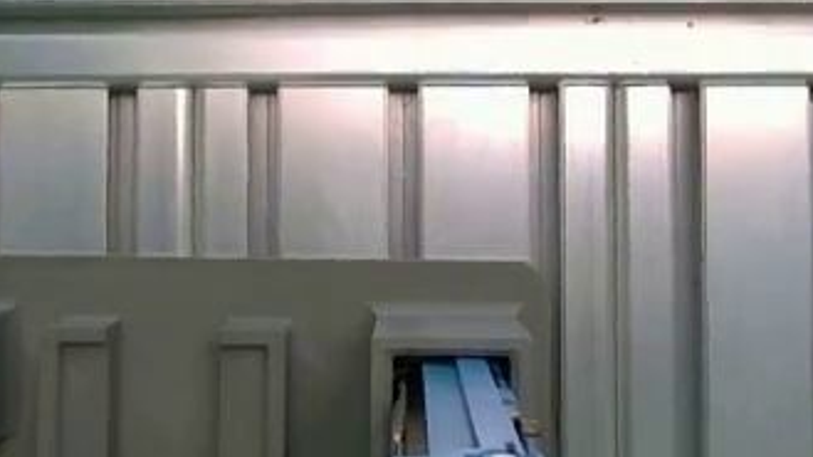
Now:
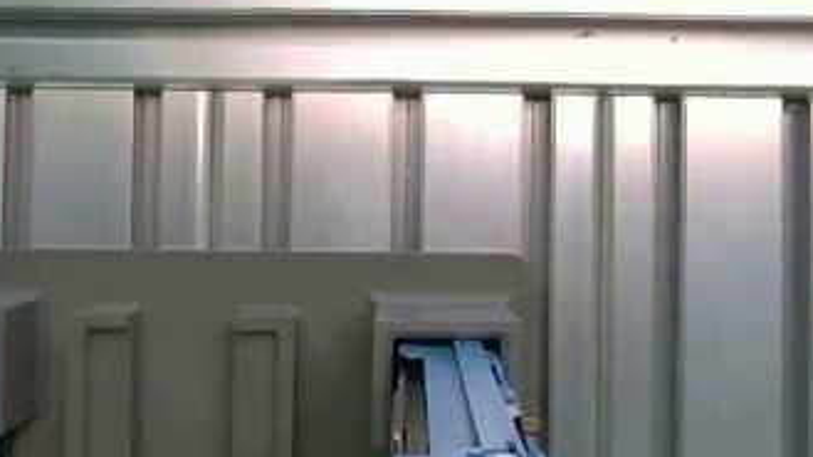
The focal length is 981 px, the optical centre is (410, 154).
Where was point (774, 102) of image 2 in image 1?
[800, 90]
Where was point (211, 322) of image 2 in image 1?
[194, 337]
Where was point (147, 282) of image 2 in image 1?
[124, 295]
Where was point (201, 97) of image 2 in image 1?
[180, 95]
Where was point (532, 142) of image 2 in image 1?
[539, 138]
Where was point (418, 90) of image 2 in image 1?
[415, 84]
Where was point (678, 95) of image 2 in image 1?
[696, 84]
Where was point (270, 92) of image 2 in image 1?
[255, 89]
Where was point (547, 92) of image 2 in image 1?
[554, 84]
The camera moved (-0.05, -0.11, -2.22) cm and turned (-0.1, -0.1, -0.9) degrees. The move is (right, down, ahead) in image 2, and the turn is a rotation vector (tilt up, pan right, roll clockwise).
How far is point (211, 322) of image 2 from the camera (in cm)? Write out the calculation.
Match in image 1: (194, 337)
Lens distortion: small
Without the rotation = (194, 337) rotated by (0.1, 0.1, 0.9) degrees = (193, 332)
Shift in x = 193 - 211 = -18 px
Pixels from centre = 193 - 410 = -217 px
Depth = (focal length · move right - pixels from centre · move ahead) / shift = (981 · (-0.05) - (-217) · (-2.22)) / (-18) = (-49.05 - 481.74) / (-18) = -530.79 / (-18) = 29.5 cm
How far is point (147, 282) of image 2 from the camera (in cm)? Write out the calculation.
Match in image 1: (124, 295)
Lens distortion: small
Without the rotation = (124, 295) rotated by (0.1, 0.1, 0.9) degrees = (124, 289)
Shift in x = 124 - 147 = -23 px
Pixels from centre = 124 - 410 = -286 px
Depth = (focal length · move right - pixels from centre · move ahead) / shift = (981 · (-0.05) - (-286) · (-2.22)) / (-23) = (-49.05 - 634.92) / (-23) = -683.97 / (-23) = 29.7 cm
